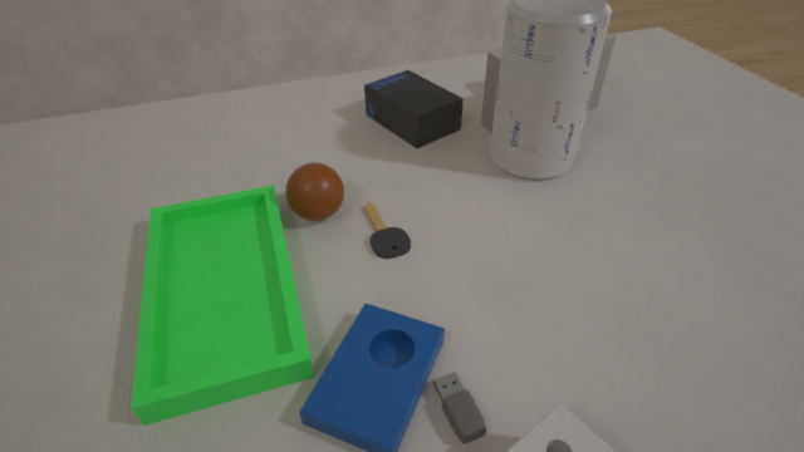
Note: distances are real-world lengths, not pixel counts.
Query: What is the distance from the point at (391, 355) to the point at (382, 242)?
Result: 86 mm
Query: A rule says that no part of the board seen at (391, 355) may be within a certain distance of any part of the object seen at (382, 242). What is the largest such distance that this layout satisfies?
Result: 47 mm
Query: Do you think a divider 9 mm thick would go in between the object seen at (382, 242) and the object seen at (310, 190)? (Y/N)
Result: Y
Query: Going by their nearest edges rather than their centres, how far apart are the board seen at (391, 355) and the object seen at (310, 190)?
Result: 79 mm
